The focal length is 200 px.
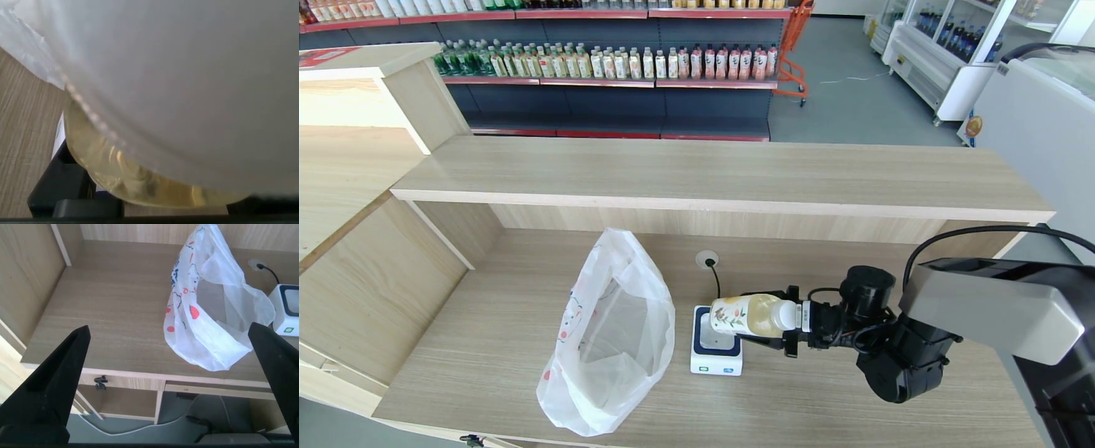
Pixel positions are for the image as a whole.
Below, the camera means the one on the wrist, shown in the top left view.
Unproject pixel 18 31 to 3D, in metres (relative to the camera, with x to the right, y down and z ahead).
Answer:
(-0.159, -0.099, 0.236)

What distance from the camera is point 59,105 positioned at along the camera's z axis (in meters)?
0.276

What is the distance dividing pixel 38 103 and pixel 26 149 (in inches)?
2.70

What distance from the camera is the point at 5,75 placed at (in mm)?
263

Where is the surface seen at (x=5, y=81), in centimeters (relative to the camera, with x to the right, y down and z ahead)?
(-19.2, -4.0, 25.7)

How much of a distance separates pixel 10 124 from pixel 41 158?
58mm

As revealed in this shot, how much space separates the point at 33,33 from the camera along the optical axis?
0.737 feet

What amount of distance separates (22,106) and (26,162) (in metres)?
0.078

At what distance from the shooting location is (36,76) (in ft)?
0.928

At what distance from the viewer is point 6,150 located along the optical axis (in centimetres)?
21.2

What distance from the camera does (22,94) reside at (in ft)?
0.851

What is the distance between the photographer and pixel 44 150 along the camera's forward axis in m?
0.231

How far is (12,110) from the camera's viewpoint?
240mm

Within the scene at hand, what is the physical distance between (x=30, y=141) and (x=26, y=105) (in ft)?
0.175

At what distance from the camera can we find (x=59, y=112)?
270mm

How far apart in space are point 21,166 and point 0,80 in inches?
4.94

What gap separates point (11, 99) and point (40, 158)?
9.1cm

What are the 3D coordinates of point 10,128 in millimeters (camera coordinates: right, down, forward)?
(-164, 19, 227)
